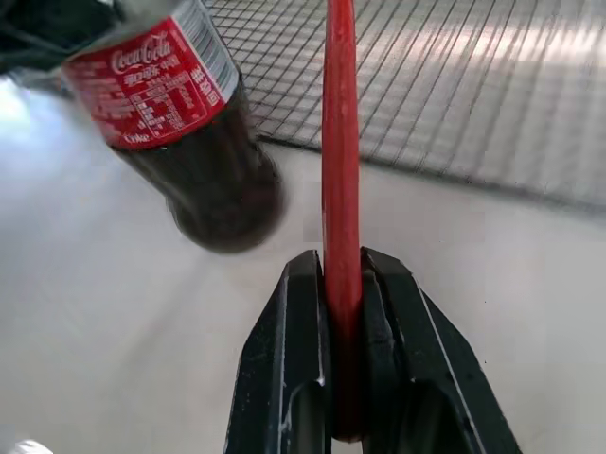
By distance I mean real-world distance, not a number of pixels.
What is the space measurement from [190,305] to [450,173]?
0.464 feet

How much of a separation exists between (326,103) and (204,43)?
0.07m

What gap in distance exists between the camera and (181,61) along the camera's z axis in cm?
11.5

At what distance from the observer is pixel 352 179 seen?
71mm

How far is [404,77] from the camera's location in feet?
0.76

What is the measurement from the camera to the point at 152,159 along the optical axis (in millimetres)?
134

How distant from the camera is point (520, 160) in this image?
18.2 cm

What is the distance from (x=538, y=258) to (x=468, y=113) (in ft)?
0.30

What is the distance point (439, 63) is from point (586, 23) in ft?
0.30

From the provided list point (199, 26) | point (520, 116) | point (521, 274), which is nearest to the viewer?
point (199, 26)

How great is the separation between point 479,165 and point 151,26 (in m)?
0.16

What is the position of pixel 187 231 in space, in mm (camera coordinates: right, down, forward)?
(-52, 3, 172)

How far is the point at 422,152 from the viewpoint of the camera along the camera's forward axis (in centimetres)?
19.6

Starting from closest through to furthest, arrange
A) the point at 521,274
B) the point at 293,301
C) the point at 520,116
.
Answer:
the point at 293,301 < the point at 521,274 < the point at 520,116

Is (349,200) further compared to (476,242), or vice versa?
(476,242)

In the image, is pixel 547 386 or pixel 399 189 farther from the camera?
pixel 399 189

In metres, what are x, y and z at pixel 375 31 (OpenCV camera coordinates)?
(0.053, -0.138, 0.263)

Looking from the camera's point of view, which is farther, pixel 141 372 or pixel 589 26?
pixel 589 26

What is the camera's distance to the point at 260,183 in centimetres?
16.9

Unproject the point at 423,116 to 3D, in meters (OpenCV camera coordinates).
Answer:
(0.070, -0.062, 0.210)

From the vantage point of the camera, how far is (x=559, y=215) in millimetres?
162

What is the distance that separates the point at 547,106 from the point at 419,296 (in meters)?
0.19

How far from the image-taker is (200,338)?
0.16m
